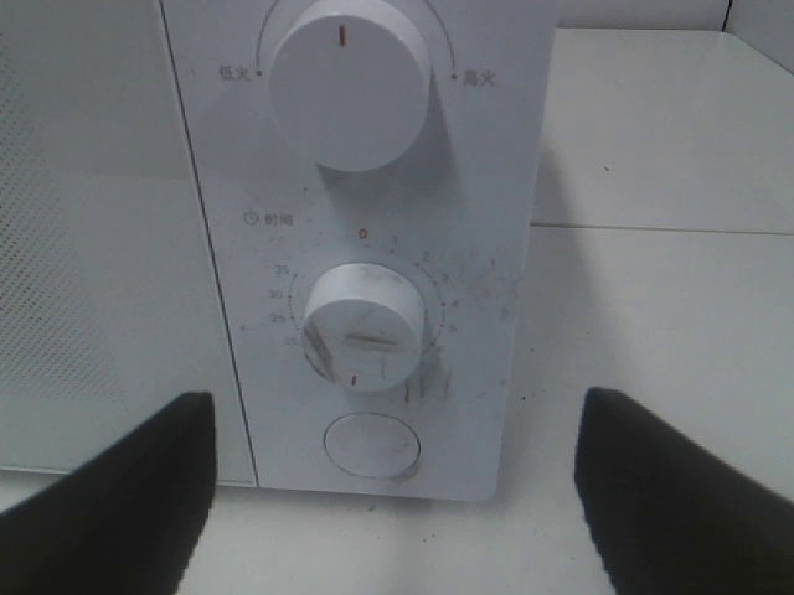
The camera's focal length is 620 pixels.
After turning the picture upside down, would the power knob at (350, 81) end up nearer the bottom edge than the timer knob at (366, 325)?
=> yes
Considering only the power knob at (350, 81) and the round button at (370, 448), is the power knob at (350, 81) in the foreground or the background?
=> the foreground
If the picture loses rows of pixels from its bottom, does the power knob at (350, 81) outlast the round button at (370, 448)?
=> yes
